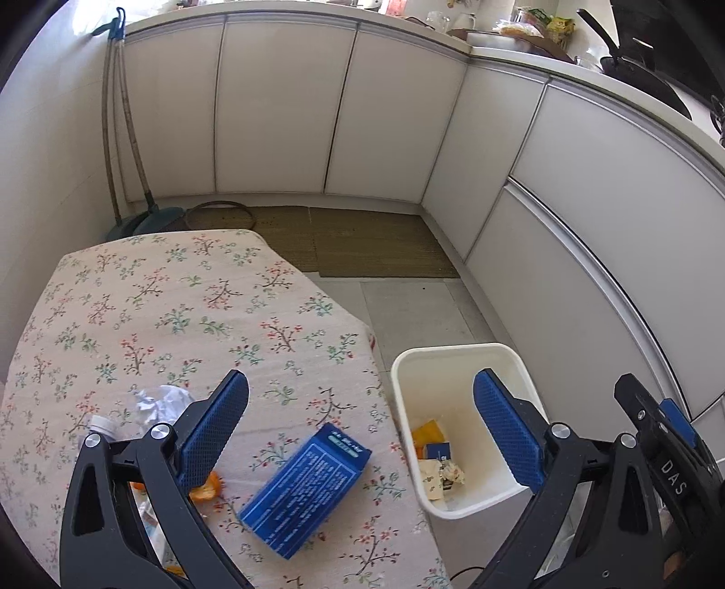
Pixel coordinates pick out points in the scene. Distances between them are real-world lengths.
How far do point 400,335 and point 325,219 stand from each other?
55.0cm

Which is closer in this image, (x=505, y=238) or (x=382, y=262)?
(x=505, y=238)

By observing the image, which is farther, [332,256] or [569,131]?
[332,256]

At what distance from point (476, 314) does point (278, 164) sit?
84.1 cm

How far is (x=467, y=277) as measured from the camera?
92.0cm

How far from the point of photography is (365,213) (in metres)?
1.126

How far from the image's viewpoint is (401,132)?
0.873 metres

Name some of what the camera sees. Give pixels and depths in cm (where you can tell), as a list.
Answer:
- blue carton [304, 482]: 19.6 cm
- floral tablecloth [150, 317]: 29.9 cm
- white cap [102, 426]
- brown mat [362, 239]: 98.9 cm

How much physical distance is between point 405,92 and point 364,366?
2.929 ft

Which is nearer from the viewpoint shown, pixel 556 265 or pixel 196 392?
pixel 196 392

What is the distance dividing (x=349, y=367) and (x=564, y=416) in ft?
1.758

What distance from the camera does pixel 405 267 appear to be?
0.935 metres

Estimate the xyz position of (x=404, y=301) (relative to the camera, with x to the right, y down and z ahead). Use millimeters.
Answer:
(125, 17, 822)

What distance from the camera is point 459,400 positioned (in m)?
0.491

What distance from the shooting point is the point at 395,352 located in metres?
0.690

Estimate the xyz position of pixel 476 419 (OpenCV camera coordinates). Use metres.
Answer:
(0.218, 0.235, 0.465)

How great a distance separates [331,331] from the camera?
366 mm

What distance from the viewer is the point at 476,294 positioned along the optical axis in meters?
0.868
